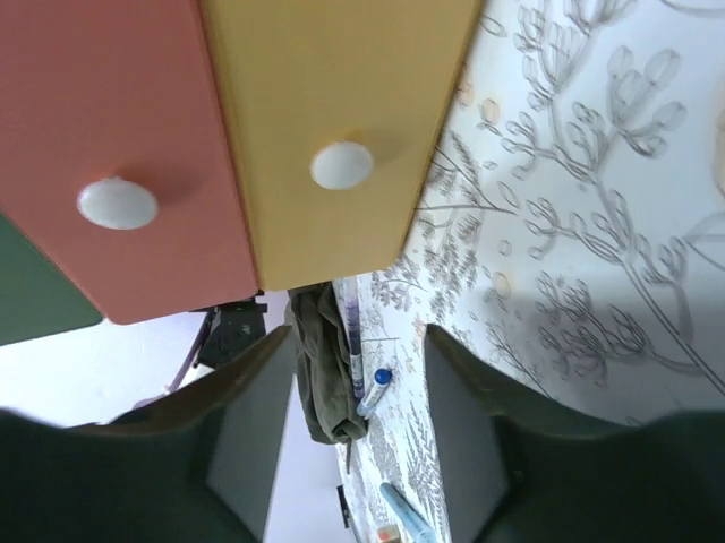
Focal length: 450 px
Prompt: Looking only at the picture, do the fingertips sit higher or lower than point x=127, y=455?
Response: Higher

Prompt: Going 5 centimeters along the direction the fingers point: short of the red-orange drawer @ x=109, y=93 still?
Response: No

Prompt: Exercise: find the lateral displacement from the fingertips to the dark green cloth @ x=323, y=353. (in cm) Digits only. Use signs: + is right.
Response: -4.1

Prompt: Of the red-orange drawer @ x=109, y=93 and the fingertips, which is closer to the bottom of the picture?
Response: The fingertips

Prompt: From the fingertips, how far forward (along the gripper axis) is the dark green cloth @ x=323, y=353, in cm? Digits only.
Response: 15.6

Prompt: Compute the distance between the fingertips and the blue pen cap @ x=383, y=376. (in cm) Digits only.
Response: 17.2

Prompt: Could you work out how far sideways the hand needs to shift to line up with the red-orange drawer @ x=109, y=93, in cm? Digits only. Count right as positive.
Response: -6.2

